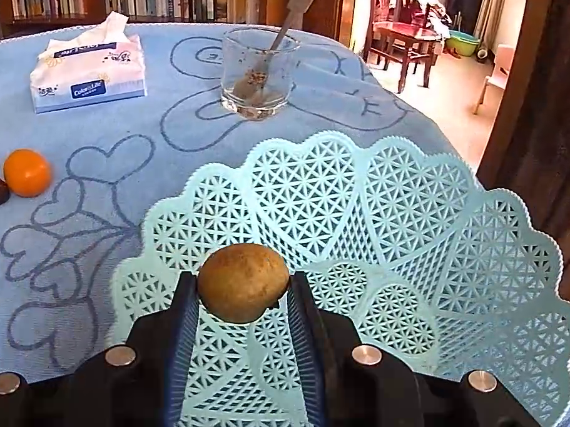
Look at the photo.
### The small brownish fruit at (242, 279) width? Reply in plain English.
Looks like 2.9 centimetres.

### Farther one, the tissue pack or the orange at (26, 169)? Reply in plain English.
The tissue pack, I'd say.

### Quick check: how far is the orange at (26, 169) from the tissue pack at (72, 75)? Reply in plain English.
approx 14.4 centimetres

